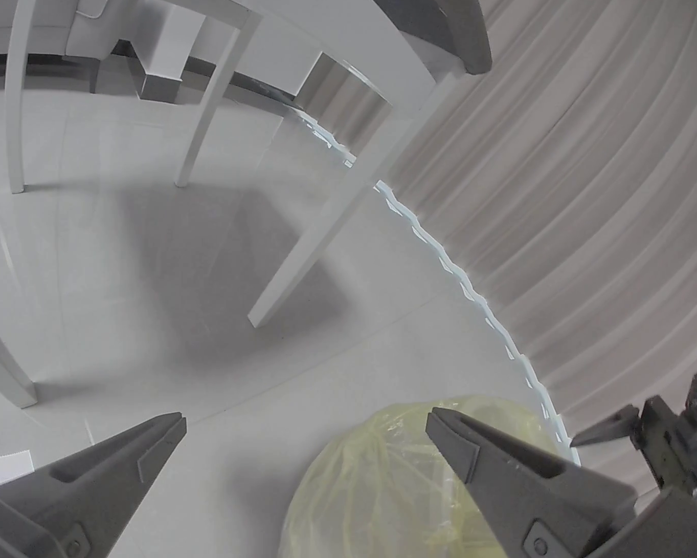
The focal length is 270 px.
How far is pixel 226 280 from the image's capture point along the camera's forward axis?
41.9cm

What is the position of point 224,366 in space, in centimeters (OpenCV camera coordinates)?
(-16.6, 12.0, 32.3)

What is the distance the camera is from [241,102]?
1207 millimetres

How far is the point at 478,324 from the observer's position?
3.744ft

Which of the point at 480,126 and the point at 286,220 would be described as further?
the point at 480,126

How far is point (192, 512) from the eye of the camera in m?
0.186

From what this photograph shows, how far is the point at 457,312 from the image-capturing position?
3.436 ft

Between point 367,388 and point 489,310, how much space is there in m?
1.087

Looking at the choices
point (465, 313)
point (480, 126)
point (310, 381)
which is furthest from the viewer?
point (480, 126)

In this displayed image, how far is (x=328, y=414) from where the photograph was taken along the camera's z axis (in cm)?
38.1

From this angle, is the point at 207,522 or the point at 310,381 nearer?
the point at 207,522

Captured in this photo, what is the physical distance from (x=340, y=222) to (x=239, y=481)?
0.323m

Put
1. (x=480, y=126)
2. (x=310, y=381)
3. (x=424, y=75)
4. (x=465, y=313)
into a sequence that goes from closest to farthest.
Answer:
(x=424, y=75), (x=310, y=381), (x=465, y=313), (x=480, y=126)

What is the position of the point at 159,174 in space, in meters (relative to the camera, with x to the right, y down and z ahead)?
(-0.409, -0.240, 0.471)

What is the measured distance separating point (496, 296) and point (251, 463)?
1350mm

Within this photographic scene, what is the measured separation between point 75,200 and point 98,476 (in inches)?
20.22

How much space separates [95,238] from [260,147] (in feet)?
2.478

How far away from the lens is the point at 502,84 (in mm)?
1101

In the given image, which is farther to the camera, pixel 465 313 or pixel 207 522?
pixel 465 313

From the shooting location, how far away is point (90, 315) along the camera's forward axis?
0.232m

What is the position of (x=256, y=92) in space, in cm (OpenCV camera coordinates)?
(-59.5, -133.6, 156.9)

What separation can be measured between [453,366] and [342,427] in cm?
47.6

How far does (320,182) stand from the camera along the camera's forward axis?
3.340ft
